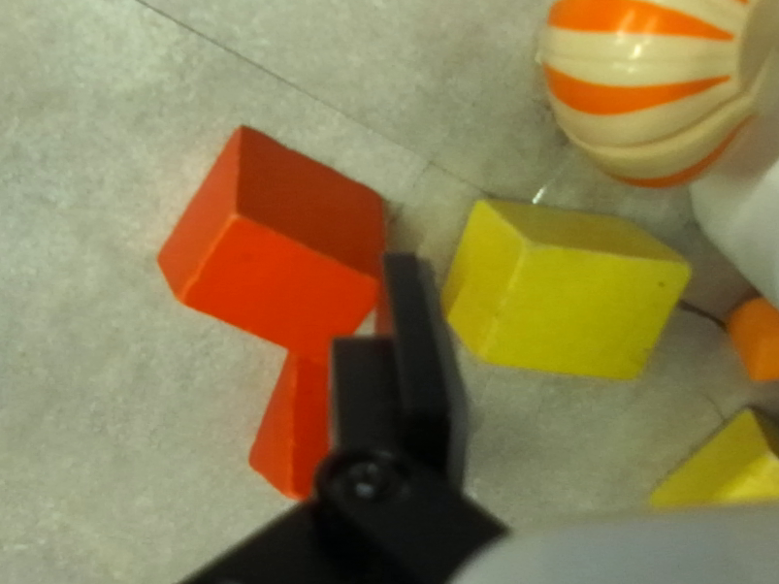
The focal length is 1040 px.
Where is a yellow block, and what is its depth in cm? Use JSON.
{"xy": [564, 288], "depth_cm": 22.7}
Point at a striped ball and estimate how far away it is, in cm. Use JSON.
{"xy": [673, 12], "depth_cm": 18.7}
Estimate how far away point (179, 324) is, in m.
0.261
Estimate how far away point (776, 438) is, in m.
0.289
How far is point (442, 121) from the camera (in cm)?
24.1
